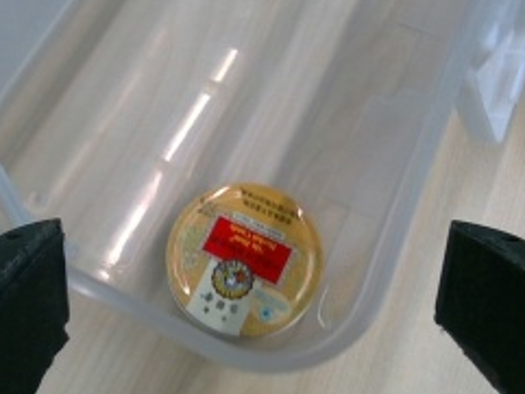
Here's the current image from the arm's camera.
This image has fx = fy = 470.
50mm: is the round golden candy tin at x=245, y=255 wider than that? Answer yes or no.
Yes

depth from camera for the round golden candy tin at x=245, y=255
0.208m

